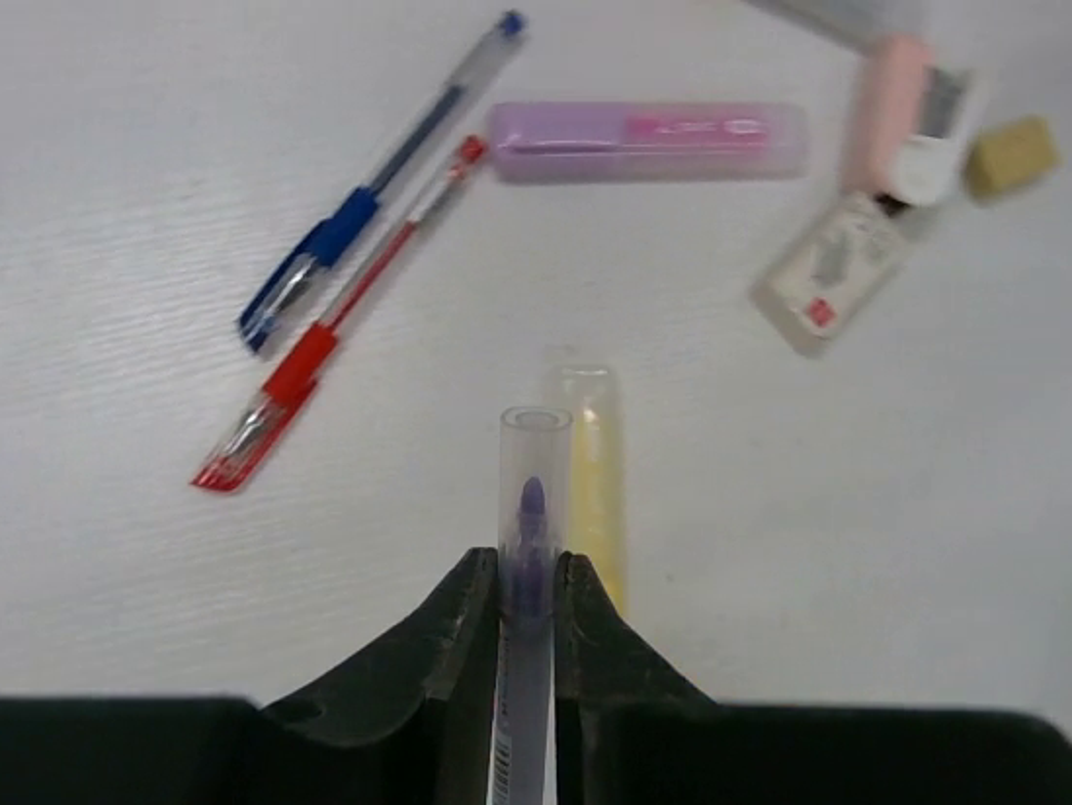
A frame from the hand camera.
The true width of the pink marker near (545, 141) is 0.9 inches.
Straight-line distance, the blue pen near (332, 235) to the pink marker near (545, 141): 3.1 inches.
